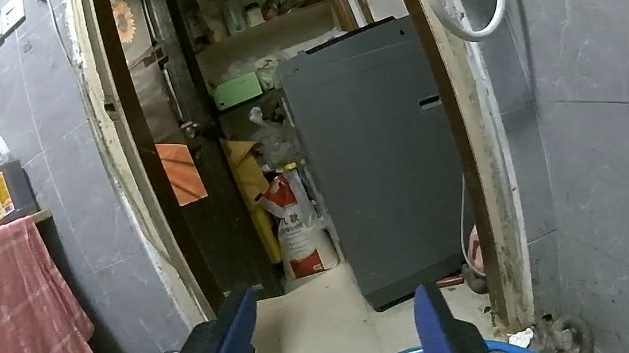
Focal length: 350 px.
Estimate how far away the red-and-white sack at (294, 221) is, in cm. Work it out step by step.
Physical size ≈ 48.5 cm
Edges: (277, 175), (314, 272)
Size in pixels = sqrt((314 - 277)^2 + (272 - 175)^2) = 104 px
Depth = focal length * physical size / size in pixels = 350 * 48.5 / 104 = 163.2 cm
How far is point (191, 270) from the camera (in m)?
0.739
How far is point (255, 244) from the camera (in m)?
1.542
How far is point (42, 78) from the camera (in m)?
0.549
